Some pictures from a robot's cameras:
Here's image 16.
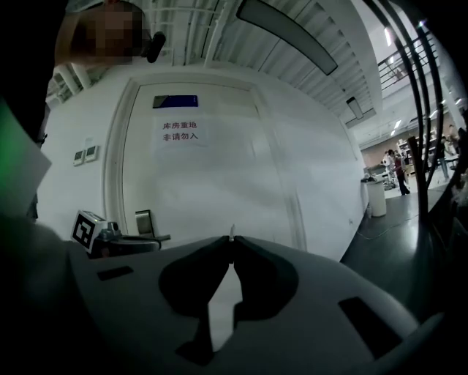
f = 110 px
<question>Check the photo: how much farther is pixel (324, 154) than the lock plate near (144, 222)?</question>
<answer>0.680 m</answer>
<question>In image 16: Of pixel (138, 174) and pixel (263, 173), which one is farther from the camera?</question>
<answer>pixel (263, 173)</answer>
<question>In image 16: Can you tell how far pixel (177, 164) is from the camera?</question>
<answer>0.536 m</answer>
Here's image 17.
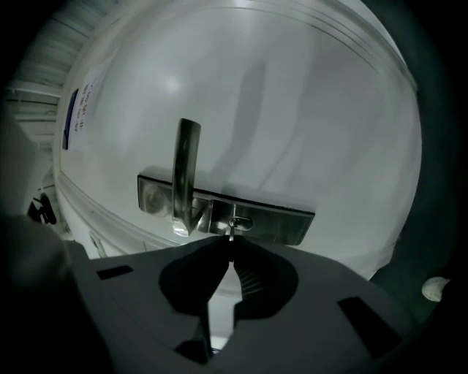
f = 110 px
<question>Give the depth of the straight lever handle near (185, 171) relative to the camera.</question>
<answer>0.101 m</answer>
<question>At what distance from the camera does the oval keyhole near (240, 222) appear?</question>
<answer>0.170 m</answer>
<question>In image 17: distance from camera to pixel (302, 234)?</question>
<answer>0.172 m</answer>
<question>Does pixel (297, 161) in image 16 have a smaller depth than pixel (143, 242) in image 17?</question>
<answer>no</answer>
